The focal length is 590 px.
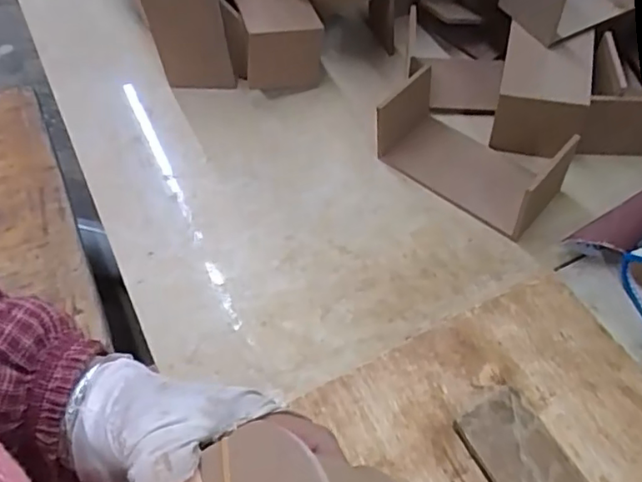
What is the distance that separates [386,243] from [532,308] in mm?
108

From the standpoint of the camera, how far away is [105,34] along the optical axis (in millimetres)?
600

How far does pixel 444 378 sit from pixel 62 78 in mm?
436

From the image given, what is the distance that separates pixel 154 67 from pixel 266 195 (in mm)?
196

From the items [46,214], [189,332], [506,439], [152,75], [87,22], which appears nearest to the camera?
[506,439]

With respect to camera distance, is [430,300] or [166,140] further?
[166,140]

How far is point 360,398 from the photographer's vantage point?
0.355 m

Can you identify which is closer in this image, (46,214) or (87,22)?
(87,22)

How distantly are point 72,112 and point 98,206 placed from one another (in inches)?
4.58

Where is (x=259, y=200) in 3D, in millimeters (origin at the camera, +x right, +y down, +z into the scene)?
(-47, -31, 457)

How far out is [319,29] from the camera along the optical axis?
19.10 inches

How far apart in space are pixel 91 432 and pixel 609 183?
38.1 cm

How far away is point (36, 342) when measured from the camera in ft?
0.921

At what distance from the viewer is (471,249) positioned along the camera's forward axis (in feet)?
1.377

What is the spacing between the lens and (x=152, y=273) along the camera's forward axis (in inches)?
16.65

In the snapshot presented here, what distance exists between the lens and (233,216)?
1.473ft

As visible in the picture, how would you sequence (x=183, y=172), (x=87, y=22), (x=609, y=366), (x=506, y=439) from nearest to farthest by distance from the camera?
(x=506, y=439), (x=609, y=366), (x=183, y=172), (x=87, y=22)

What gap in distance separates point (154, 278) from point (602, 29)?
387mm

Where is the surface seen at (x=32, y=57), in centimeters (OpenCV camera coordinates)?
(-77.8, -49.5, 159.8)

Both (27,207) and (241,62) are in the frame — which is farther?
(27,207)

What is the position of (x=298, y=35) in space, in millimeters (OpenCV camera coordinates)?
(-18, -168, 484)

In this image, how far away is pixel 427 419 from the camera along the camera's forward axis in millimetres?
345

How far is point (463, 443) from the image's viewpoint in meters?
0.331
